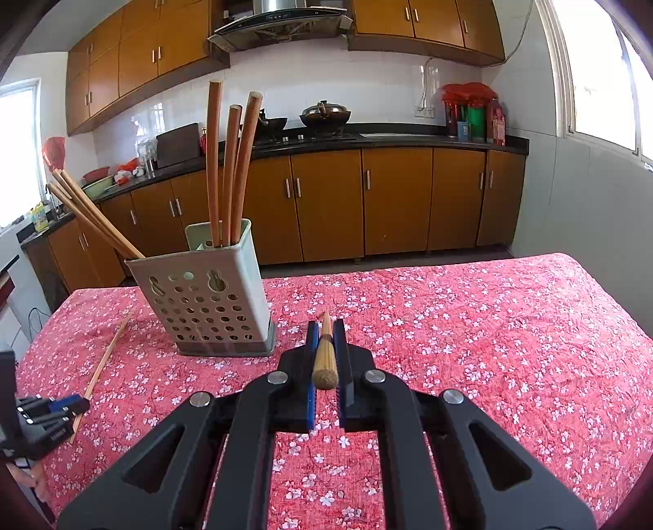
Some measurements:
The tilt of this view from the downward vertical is 59 deg.
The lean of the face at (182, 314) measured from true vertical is 4 deg.
